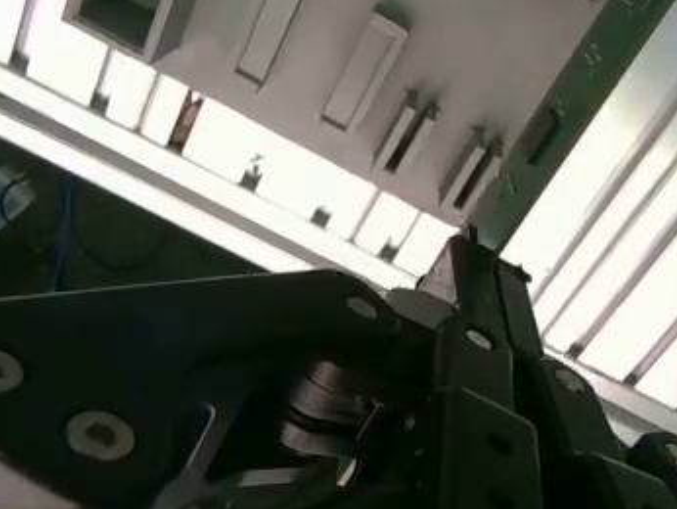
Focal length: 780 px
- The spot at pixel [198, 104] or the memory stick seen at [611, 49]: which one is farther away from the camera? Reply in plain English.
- The spot at pixel [198, 104] is farther.
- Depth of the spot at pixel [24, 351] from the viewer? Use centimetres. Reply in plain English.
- The camera is 8.2 cm from the spot at pixel [24, 351].
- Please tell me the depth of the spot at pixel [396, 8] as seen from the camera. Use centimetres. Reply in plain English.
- About 35.2 cm from the camera.
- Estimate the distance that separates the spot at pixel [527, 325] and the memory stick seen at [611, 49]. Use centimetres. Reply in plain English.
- Approximately 6.7 cm.
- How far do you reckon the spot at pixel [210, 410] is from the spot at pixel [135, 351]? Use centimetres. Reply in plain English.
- About 1.6 cm, straight-line.
